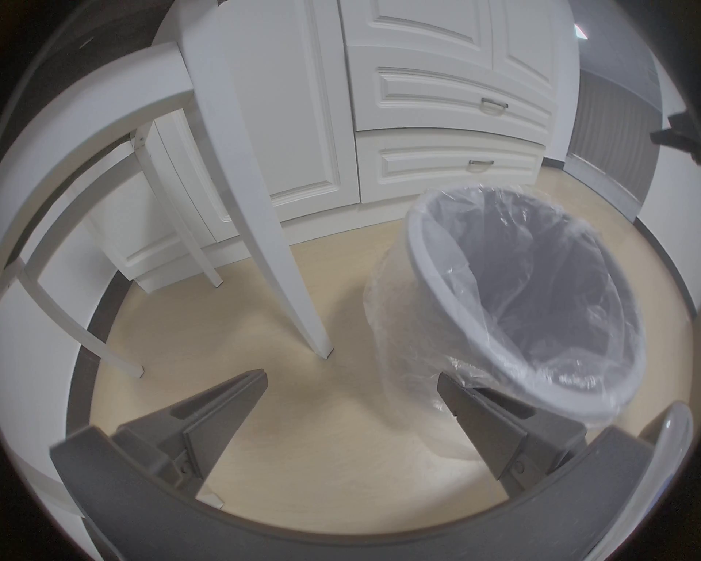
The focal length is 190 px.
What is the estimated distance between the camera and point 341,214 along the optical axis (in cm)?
49.9

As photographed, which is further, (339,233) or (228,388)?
(339,233)

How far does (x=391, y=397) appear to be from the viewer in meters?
0.254

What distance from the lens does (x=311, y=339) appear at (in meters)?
0.247

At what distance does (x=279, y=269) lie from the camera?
153 mm

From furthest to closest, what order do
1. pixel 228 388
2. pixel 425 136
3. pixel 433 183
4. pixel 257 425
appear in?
1. pixel 433 183
2. pixel 425 136
3. pixel 257 425
4. pixel 228 388

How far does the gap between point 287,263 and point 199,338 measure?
37.5 centimetres

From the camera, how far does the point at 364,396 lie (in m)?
0.260

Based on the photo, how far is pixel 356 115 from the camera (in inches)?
12.28

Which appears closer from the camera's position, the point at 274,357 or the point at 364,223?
the point at 274,357

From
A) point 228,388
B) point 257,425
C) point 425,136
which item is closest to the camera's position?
point 228,388

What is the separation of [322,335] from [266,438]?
0.190m

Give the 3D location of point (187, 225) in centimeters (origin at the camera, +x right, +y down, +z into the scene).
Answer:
(-41.2, -14.2, 37.8)

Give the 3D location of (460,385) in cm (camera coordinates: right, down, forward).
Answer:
(4.8, 4.5, 6.9)

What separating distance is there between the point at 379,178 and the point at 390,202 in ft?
0.285

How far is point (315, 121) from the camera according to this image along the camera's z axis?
310 millimetres

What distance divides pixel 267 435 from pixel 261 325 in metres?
0.208

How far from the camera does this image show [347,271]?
1.438 ft

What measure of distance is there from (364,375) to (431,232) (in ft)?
0.797

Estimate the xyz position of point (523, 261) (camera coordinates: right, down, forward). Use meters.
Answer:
(0.204, -0.023, 0.173)

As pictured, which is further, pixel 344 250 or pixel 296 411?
pixel 344 250

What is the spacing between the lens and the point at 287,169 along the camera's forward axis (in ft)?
1.219

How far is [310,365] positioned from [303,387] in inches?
1.52
